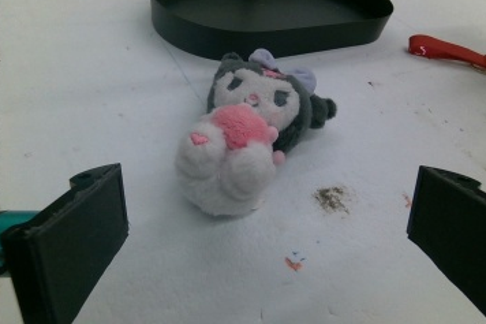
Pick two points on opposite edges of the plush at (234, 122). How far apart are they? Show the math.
Physical span ≈ 6.0 cm
Edges: (207, 100), (282, 162)
Span in pixels = √((282 - 207)² + (162 - 100)²) = 97 px
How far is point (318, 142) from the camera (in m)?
0.224
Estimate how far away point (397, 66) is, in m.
0.323
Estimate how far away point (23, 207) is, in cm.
15.8
